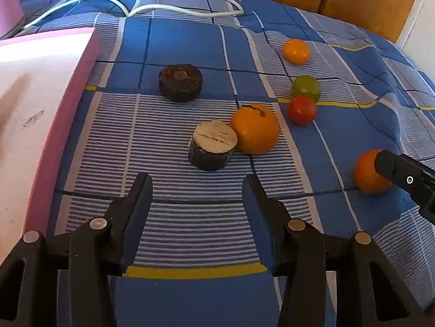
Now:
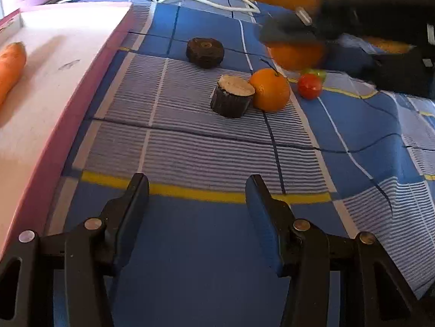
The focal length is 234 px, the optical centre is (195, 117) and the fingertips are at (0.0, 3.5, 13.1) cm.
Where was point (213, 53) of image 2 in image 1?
[189, 86]
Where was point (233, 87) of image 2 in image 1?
[211, 141]
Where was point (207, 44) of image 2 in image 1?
[182, 74]
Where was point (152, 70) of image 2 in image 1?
[122, 114]
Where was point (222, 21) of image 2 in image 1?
[201, 31]
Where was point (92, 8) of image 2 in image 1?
[53, 38]
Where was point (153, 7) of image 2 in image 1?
[122, 24]
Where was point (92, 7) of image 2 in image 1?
[53, 37]
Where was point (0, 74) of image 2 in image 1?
out of view
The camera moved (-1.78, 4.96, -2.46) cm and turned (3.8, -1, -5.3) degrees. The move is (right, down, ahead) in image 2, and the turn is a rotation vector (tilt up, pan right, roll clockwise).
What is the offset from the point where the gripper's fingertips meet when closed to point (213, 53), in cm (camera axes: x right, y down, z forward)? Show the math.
In image 1: (189, 86)
Lens distortion: small
With the camera's turn undone = (189, 86) rotated by (-3.8, 1, 5.3) degrees = (195, 101)
Parallax in y = 101 - 53 = 48 px
Pixels from centre = 101 - 117 = -16 px
Depth = (focal length * move down - pixels from centre * move ahead) / parallax = (234 * 4.96 - (-16) * (-2.46)) / 48 = (1160.64 - 39.36) / 48 = 1121.28 / 48 = 23.4 cm
Right of the camera = (x - centre x) * depth / focal length = (213 - 195) * 23.4 / 234 = 1.8 cm
Down from the camera = (y - centre y) * depth / focal length = (53 - 117) * 23.4 / 234 = -6.4 cm
Offset = (right, down, depth) - fingertips = (1.8, -6.4, 23.4) - (0.0, 3.5, 13.1) = (1.8, -9.9, 10.3) cm
Is that point where the fingertips would close? no
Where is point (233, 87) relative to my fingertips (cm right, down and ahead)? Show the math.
In image 1: (211, 141)
Lens distortion: small
With the camera's turn undone = (211, 141) rotated by (-3.8, 1, 5.3) degrees = (212, 158)
Parallax in y = 158 - 87 = 71 px
Pixels from centre = 158 - 117 = 41 px
Depth = (focal length * move down - pixels from centre * move ahead) / parallax = (234 * 4.96 - 41 * (-2.46)) / 71 = (1160.64 - (-100.86)) / 71 = 1261.5 / 71 = 17.8 cm
Right of the camera = (x - centre x) * depth / focal length = (233 - 195) * 17.8 / 234 = 2.9 cm
Down from the camera = (y - centre y) * depth / focal length = (87 - 117) * 17.8 / 234 = -2.3 cm
Offset = (right, down, depth) - fingertips = (2.9, -2.3, 17.8) - (0.0, 3.5, 13.1) = (2.9, -5.8, 4.7) cm
Is that point where the fingertips would close? no
